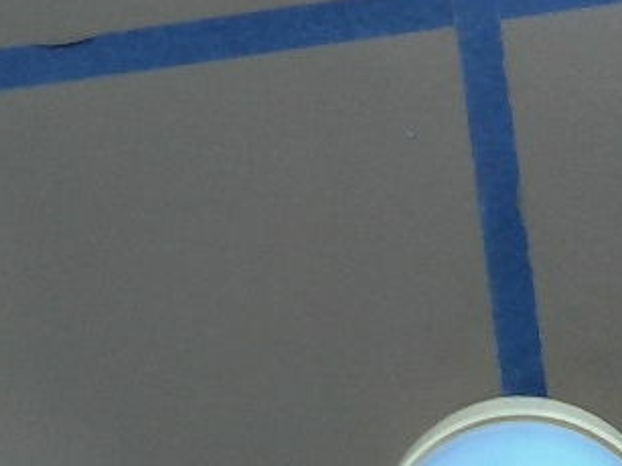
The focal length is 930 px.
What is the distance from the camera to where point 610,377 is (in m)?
0.200

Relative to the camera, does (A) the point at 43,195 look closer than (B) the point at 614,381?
No

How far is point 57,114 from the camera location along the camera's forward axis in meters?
0.227

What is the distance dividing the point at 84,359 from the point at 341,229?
6.6 centimetres

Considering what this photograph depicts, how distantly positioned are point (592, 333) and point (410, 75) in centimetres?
7.1

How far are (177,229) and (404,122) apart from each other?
0.058m

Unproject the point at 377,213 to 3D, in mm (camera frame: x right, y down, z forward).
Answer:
(15, -4, 212)

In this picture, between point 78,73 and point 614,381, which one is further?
point 78,73

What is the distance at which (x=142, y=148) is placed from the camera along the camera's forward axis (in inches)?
8.78

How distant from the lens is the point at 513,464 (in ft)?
0.563

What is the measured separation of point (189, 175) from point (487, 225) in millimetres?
69

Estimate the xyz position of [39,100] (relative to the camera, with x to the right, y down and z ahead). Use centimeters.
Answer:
(-6.3, -3.1, 22.8)

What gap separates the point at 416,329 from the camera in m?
0.210

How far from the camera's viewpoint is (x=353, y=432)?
21.2 cm

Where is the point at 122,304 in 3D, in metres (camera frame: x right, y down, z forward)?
(-0.043, 0.016, 0.224)

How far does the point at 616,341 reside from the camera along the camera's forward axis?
0.656ft

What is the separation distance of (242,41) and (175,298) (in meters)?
0.061

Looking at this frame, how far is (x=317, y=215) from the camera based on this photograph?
21.4cm

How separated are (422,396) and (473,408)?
0.016 meters

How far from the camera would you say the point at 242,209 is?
0.218m
